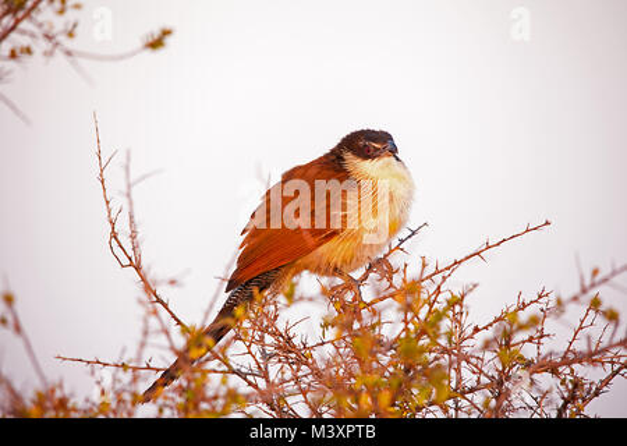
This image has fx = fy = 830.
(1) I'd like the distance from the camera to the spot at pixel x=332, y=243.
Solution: roughly 758 mm
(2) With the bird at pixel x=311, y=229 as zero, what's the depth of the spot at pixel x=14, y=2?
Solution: roughly -263 mm
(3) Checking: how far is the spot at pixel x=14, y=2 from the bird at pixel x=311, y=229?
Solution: roughly 345 mm
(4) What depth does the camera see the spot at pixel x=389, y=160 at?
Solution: roughly 786 mm
